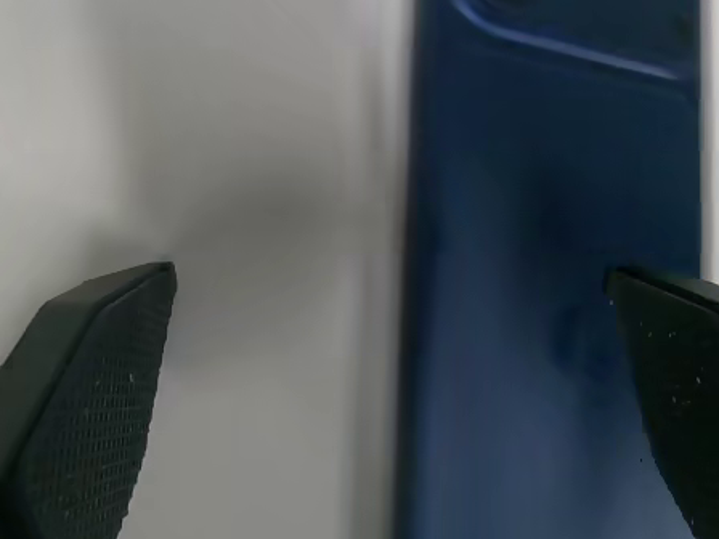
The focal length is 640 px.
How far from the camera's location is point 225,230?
3.98 inches

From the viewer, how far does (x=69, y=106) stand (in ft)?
0.300

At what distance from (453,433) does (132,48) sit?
84 mm

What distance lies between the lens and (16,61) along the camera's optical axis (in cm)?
9.1

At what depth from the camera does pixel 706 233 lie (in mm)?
141

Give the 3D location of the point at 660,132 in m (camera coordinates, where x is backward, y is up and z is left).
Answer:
(-0.133, 0.029, -0.063)

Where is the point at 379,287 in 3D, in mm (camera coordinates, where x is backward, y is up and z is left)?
(-114, -3, -3)

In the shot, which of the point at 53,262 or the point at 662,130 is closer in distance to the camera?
the point at 53,262

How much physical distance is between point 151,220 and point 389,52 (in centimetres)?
5.3

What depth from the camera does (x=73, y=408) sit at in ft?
0.211

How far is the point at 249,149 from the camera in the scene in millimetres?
103

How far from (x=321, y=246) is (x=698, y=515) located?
6.5cm

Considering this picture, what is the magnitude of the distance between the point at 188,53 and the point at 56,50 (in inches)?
0.78

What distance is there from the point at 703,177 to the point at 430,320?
2.98 inches

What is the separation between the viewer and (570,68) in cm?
12.3

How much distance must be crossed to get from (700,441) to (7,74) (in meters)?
0.107

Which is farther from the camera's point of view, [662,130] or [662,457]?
[662,130]

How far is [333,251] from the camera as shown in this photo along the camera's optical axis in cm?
10.9

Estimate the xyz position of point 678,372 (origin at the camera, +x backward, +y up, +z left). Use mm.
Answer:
(-83, -13, -41)

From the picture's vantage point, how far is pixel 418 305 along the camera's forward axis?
0.113m
